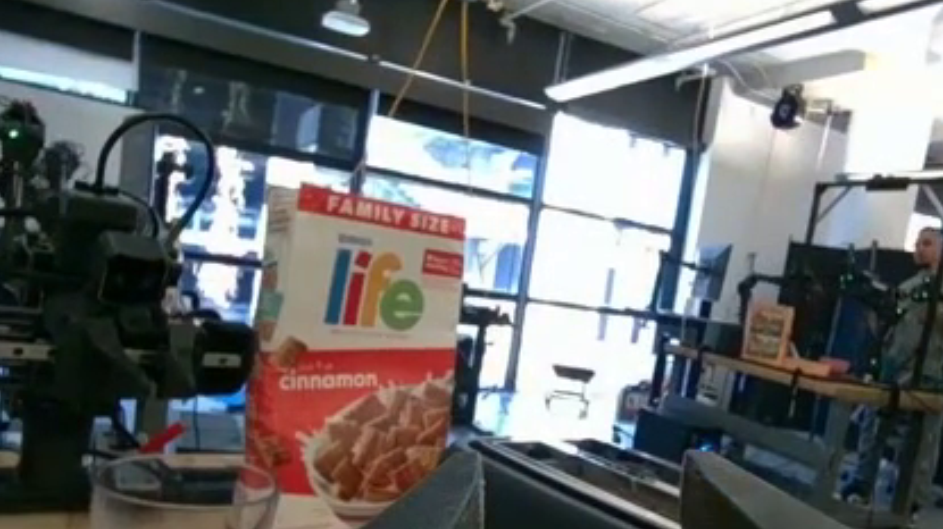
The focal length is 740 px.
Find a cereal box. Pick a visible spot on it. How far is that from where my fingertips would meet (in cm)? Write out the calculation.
Where the fingertips would meet: pixel (601, 494), depth ≈ 10.9 cm
Cereal box: pixel (357, 350), depth ≈ 69.9 cm
Ahead = object depth - fingertip depth = 69.9 - 10.9 = 59.0 cm
Right of the fingertips ≈ -17.3 cm
Down from the fingertips ≈ -3.5 cm
Straight-line distance = sqrt(ahead^2 + right^2 + down^2) = sqrt(59.0^2 + (-17.3)^2 + (-3.5)^2) = 61.6 cm
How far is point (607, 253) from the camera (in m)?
5.820
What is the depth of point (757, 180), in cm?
567.4
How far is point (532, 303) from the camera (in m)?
5.619
